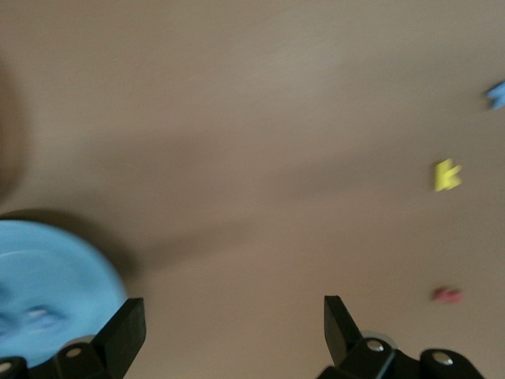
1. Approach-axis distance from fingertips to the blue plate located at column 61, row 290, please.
Looks like 5.9 inches.
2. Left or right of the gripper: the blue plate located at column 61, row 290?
I'd say left.
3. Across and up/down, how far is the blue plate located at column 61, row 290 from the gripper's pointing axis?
The gripper should go 7.5 inches to the left and 2.4 inches down.
